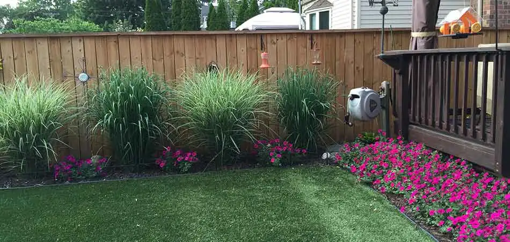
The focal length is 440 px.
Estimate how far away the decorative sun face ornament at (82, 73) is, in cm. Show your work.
Edge pixels: (64, 79), (87, 64)
True size ~ 28.5 cm
Apparent size = sqrt((87 - 64)**2 + (79 - 64)**2) = 27 px
Distance from the camera = focal length * true size / apparent size = 440 * 28.5 / 27 = 464.4 cm
